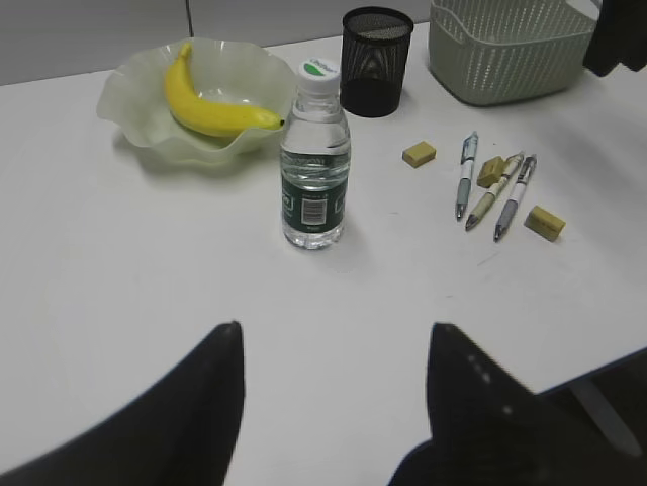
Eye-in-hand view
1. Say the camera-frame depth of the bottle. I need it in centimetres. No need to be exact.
38cm
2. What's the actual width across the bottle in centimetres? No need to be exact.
5cm
